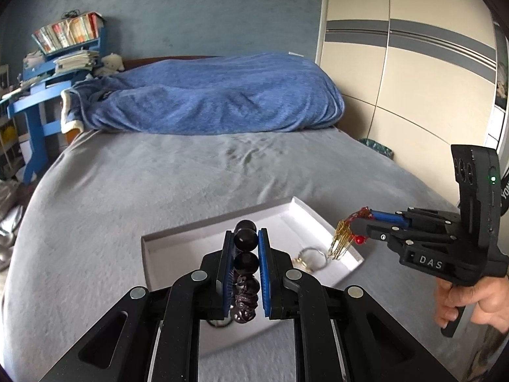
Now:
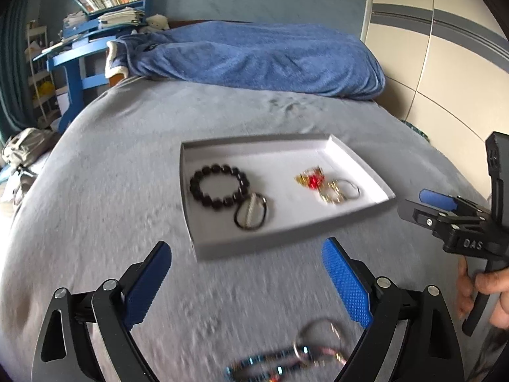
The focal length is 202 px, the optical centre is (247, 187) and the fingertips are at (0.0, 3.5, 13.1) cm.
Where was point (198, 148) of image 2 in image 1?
[158, 239]
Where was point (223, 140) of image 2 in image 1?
[182, 227]
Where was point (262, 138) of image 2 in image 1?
[221, 217]
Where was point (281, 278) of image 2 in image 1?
[259, 366]
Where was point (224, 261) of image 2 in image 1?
[205, 359]
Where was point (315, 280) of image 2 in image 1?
[289, 361]
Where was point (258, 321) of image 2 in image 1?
out of view
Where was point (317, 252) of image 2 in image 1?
[289, 335]
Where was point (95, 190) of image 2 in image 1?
[70, 290]
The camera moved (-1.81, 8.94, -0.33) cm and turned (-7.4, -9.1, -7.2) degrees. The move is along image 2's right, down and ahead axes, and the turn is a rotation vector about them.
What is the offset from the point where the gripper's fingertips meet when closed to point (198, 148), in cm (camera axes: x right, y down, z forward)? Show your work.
Match in image 1: (158, 239)
Lens distortion: too large to triangulate
Depth by eye ~ 31.5 cm
Right of the camera ~ -7.9 cm
Down from the camera ~ -6.2 cm
From the fingertips = (right, down, depth) - fingertips = (-7.9, -6.2, 31.5) - (0.0, 3.5, 13.1) = (-7.9, -9.7, 18.4) cm
If I closed now, would that point be between the fingertips? no
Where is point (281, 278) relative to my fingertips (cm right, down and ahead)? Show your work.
Match in image 1: (259, 366)
Lens distortion: too large to triangulate
Depth by eye ~ 18.8 cm
Right of the camera ~ 3.4 cm
Down from the camera ~ 9.3 cm
From the fingertips = (right, down, depth) - fingertips = (3.4, 9.3, 18.8) - (0.0, 3.5, 13.1) = (3.4, 5.8, 5.7) cm
If I closed now, would that point be between the fingertips? no
